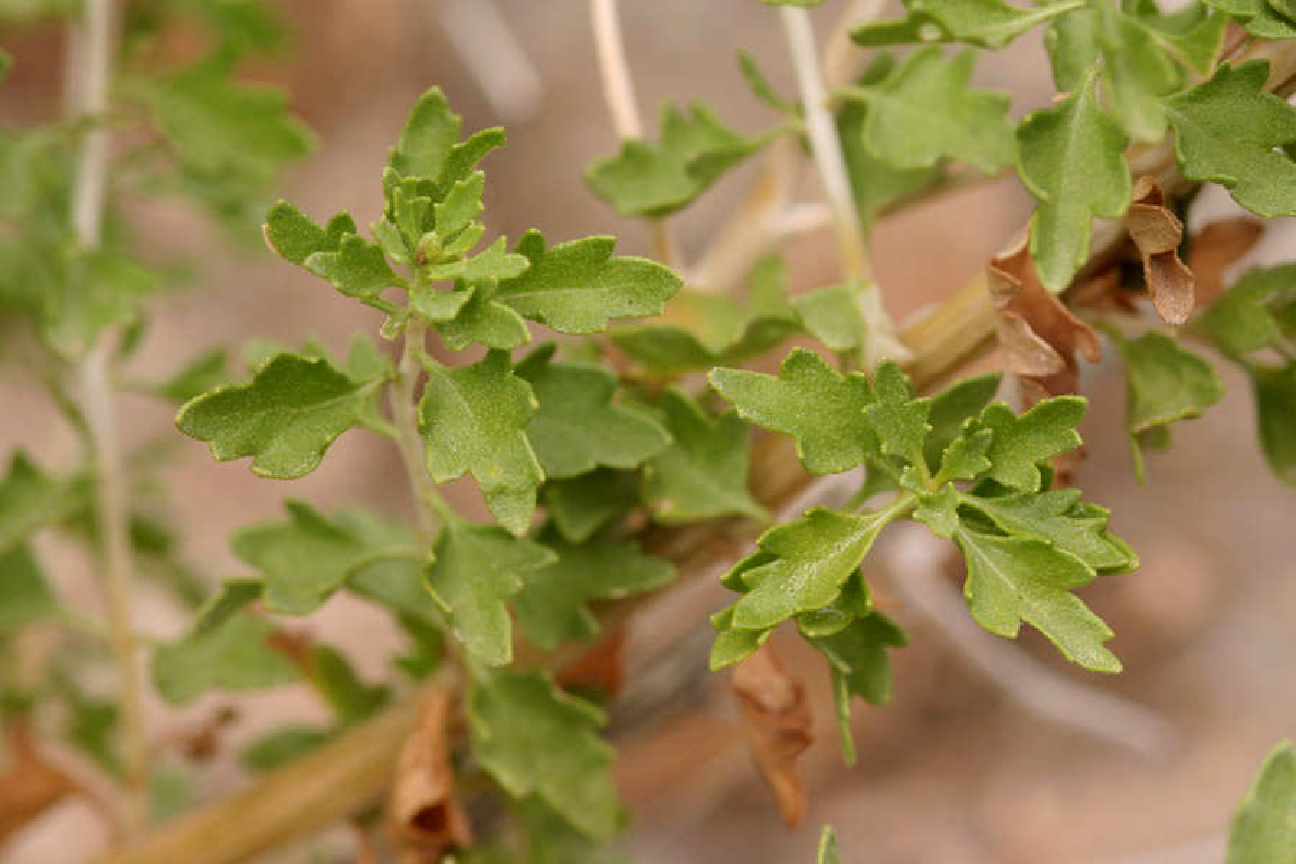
> From this photo, how wide is the dry brown leaf at pixel (775, 726) (cm)? Format: JSON
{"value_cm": 0.5}
> What would a ruler say the small green leaflet at pixel (1072, 180) is, lengthwise (cm)? Format: JSON
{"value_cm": 1.4}
> What width must the gripper clear to close on the small green leaflet at pixel (1072, 180) (cm)? Format: JSON
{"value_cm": 0.7}
> The dry brown leaf at pixel (775, 726) — depth (cm)? Format: JSON
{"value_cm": 12.8}
